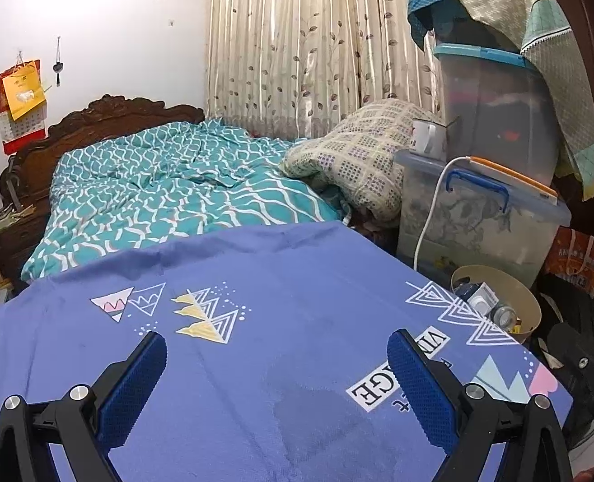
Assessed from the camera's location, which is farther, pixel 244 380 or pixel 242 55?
pixel 242 55

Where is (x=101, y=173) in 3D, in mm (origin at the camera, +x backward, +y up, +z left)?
(-1312, 423, 1149)

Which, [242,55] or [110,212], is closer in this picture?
[110,212]

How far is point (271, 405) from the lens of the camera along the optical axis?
243 millimetres

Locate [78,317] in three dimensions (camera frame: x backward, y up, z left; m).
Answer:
(-0.334, -0.119, 0.354)

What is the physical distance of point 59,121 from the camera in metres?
1.328

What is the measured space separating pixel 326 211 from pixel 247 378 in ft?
1.943

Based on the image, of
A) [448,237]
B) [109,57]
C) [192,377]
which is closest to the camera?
[192,377]

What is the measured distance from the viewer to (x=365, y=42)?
1116mm

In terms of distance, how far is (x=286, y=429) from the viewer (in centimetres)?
21.7

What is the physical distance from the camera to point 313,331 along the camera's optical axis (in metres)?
0.346

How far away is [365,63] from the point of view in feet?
3.858

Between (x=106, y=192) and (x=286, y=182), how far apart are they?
80.1 cm

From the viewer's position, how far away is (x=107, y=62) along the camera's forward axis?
142.4 centimetres

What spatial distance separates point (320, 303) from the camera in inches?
15.78

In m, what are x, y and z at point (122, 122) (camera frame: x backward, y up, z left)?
(-1.680, 0.944, 1.319)

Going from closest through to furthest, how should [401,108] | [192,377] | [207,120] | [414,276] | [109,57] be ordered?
[192,377] → [414,276] → [401,108] → [109,57] → [207,120]

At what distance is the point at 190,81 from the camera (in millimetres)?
2013

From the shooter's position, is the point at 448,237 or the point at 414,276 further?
the point at 448,237

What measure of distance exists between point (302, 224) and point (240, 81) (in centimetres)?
178.1

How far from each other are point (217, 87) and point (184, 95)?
0.299 meters

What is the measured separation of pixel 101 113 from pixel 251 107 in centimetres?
116.5

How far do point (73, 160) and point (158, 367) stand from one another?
202.3 cm
